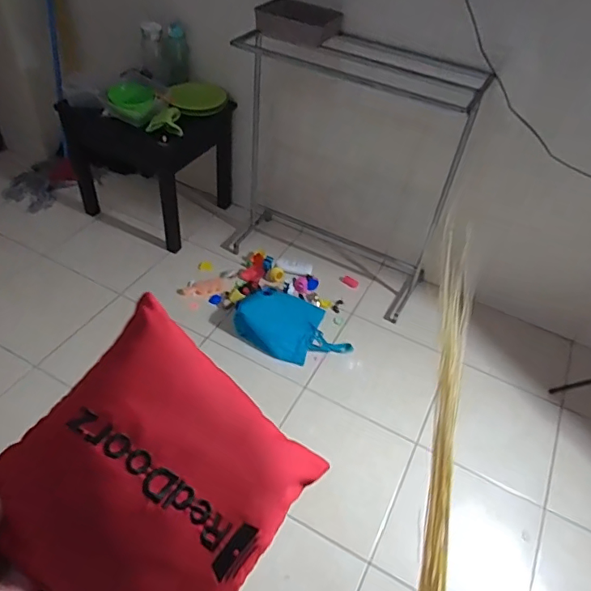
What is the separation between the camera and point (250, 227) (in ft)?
6.926

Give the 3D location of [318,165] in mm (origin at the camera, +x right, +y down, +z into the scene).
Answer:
(96, -540, 2050)

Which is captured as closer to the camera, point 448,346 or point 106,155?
point 448,346

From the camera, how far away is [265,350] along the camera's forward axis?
1.728 meters

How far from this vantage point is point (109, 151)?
2.227 metres

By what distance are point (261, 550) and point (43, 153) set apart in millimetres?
2344

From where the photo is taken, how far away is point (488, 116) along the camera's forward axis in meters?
1.628

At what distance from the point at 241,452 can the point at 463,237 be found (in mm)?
1564

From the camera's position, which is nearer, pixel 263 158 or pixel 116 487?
pixel 116 487

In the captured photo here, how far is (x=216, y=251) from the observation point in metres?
2.068

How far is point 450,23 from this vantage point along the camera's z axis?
4.631 feet

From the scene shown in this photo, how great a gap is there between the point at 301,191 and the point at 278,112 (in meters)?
0.345

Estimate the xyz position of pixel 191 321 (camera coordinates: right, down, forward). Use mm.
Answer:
(-380, 93, 1801)

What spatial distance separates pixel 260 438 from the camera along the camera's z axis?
47.4 cm

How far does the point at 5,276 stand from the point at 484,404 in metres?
1.879

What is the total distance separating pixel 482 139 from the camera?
1.671 m

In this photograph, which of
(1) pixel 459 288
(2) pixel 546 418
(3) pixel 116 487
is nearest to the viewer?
(3) pixel 116 487

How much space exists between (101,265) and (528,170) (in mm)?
1639

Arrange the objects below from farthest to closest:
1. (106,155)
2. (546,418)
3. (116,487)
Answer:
(106,155)
(546,418)
(116,487)

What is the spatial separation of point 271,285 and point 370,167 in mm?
627

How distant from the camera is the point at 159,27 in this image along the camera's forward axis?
1811 millimetres

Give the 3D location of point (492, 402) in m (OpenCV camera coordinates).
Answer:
(0.641, 0.349, 1.606)

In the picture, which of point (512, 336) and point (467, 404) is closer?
point (467, 404)
